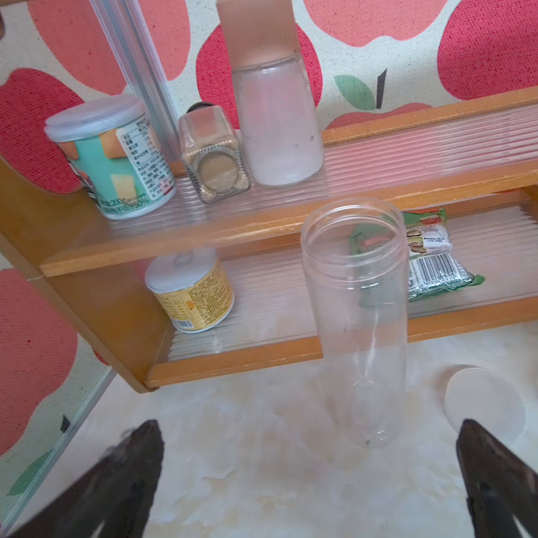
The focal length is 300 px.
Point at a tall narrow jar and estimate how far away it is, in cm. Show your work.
Location: (353, 321)
Edge pixels: (316, 325), (407, 320)
Size in pixels = √((407 - 316)² + (325 - 320)²) = 91 px
Real size ≈ 4.9 cm
Depth = focal length · real size / size in pixels = 300 · 4.9 / 91 = 16.2 cm
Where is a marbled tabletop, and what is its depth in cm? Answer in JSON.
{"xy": [258, 465], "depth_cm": 23.9}
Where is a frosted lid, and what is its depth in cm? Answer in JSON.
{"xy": [485, 405], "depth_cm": 24.3}
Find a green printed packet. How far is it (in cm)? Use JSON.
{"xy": [436, 260], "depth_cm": 30.5}
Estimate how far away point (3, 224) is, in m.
0.18
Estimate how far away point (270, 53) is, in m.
0.19
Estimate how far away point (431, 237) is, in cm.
34.0
